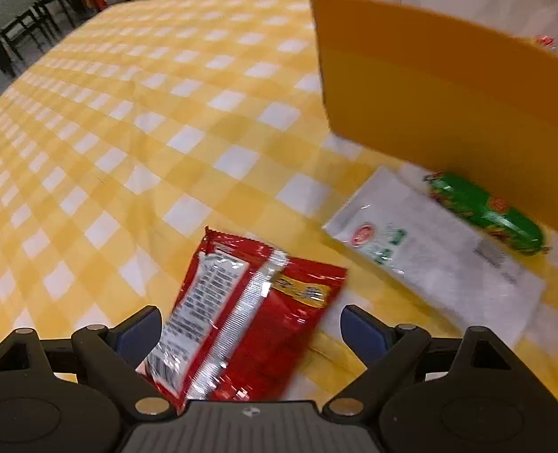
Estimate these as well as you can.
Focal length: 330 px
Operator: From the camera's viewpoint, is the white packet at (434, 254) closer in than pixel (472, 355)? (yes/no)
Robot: no
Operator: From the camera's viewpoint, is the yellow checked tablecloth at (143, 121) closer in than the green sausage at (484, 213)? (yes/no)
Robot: no
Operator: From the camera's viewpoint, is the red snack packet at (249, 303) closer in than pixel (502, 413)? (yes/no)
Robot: no
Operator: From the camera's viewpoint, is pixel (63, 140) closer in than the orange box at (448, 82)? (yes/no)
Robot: no
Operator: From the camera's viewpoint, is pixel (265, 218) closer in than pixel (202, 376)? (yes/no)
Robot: no
